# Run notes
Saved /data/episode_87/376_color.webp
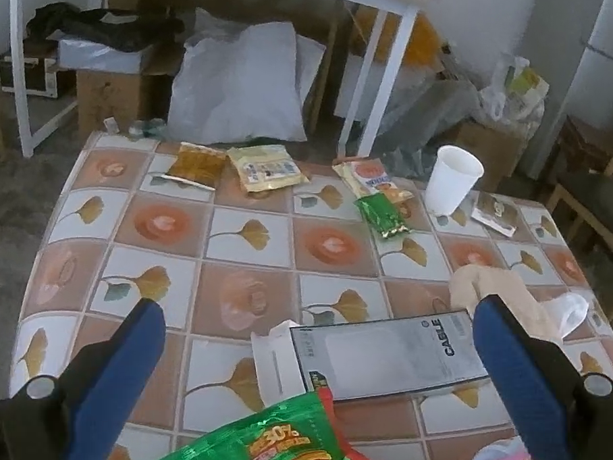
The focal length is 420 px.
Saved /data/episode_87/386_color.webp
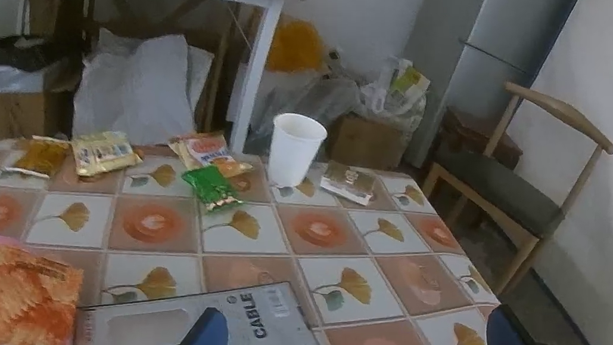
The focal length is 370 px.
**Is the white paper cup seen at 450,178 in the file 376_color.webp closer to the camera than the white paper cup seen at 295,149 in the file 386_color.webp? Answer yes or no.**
No

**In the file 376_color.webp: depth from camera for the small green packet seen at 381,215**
52.3 cm

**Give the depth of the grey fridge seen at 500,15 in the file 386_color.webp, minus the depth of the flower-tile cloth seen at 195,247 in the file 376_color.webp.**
110.1 cm

